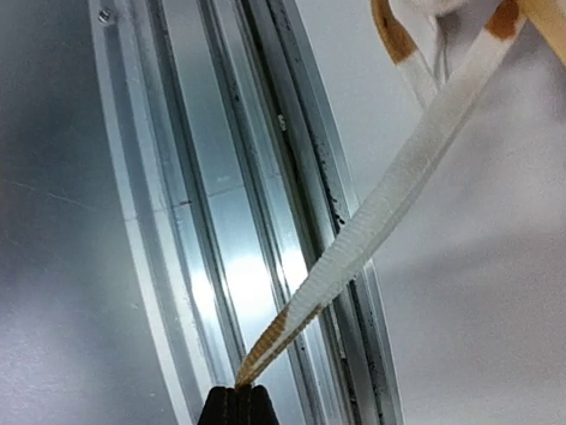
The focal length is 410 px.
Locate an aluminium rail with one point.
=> 187,145
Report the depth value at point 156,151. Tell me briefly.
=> About 202 millimetres from the camera.
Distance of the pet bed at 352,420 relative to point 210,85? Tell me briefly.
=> No pet bed in view, so I can't say.
